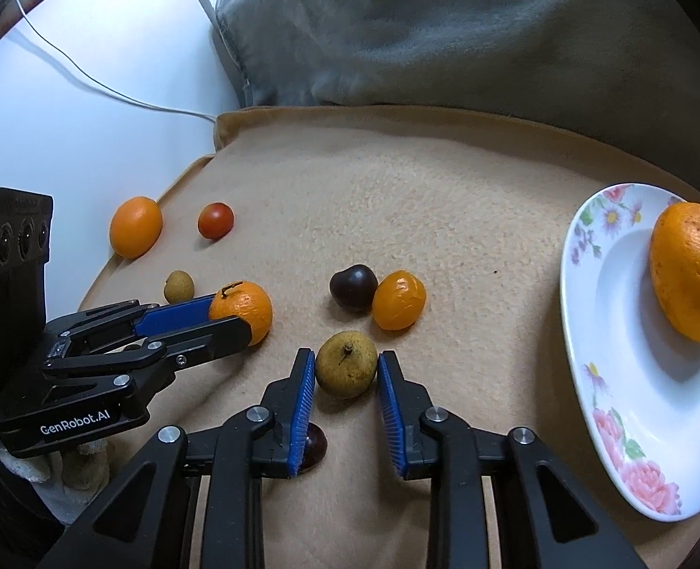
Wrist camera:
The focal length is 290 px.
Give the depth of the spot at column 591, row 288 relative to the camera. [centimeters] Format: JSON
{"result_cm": 9.9}

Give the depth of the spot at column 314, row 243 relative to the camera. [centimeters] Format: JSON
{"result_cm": 19.2}

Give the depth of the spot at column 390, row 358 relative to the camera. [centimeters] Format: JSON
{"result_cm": 11.4}

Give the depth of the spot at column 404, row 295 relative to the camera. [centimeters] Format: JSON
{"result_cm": 13.1}

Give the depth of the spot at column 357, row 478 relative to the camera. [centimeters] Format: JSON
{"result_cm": 10.6}

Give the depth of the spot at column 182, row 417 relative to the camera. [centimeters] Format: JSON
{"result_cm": 14.6}

